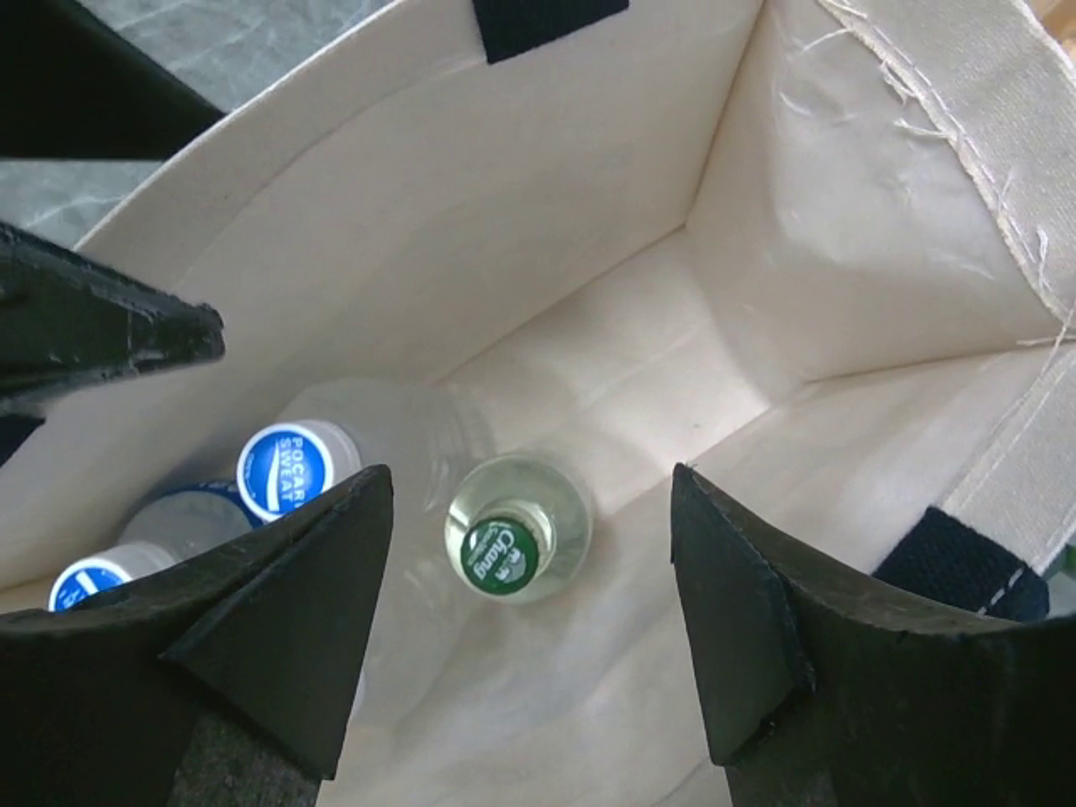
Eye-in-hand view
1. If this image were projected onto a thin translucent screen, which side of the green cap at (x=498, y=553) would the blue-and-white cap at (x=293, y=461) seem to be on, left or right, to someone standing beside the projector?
left
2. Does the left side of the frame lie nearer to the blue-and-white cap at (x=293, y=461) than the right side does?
yes
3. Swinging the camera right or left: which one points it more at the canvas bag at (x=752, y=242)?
right
